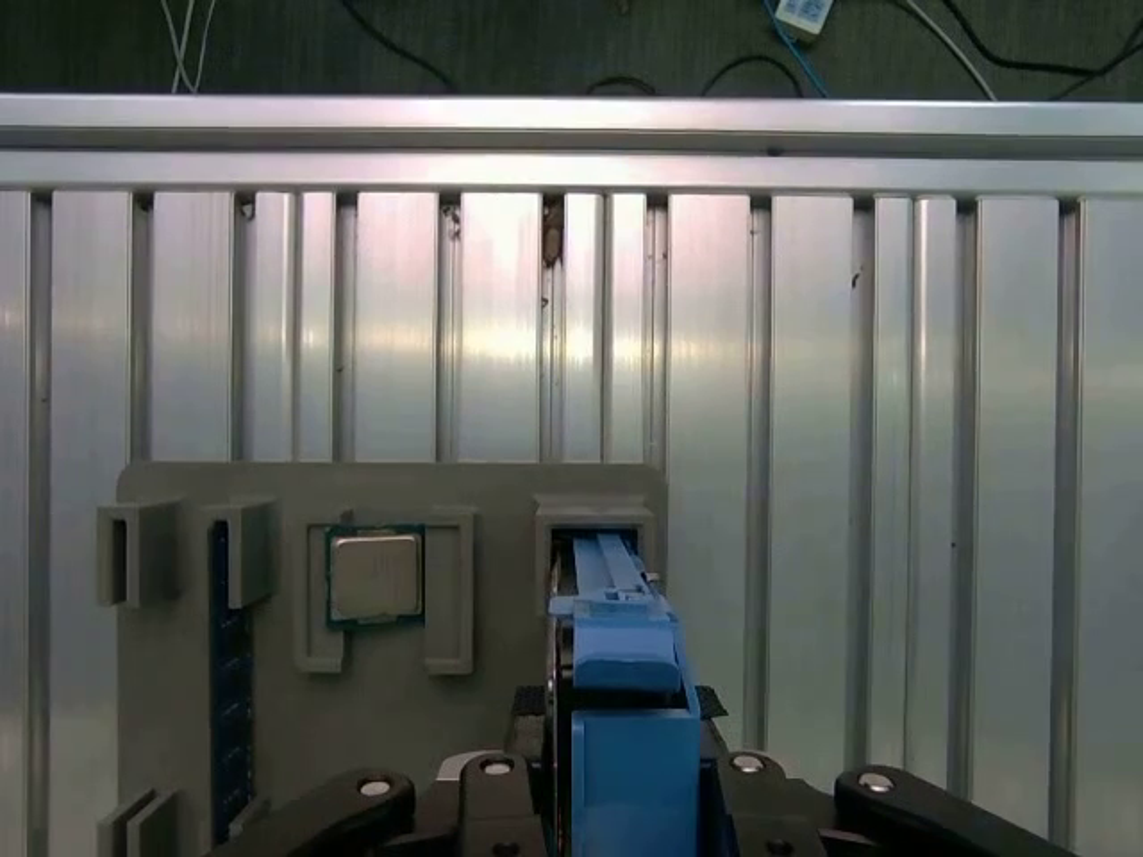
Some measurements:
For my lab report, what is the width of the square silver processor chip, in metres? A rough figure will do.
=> 0.03 m
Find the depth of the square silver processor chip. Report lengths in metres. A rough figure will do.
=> 0.26 m
